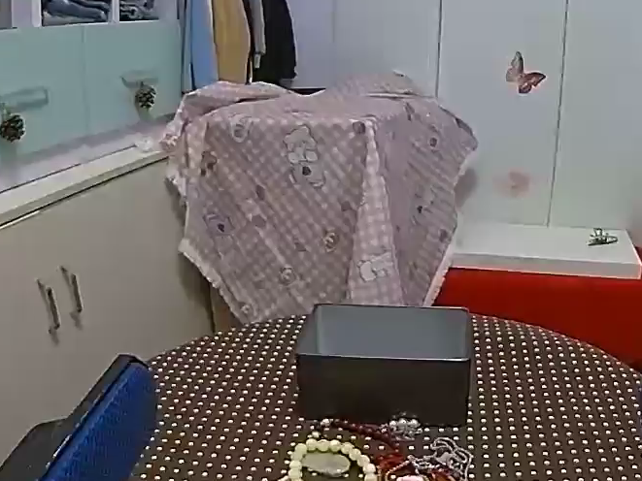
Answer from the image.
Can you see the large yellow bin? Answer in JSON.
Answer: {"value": false}
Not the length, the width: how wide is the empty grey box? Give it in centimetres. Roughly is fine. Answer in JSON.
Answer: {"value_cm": 14}
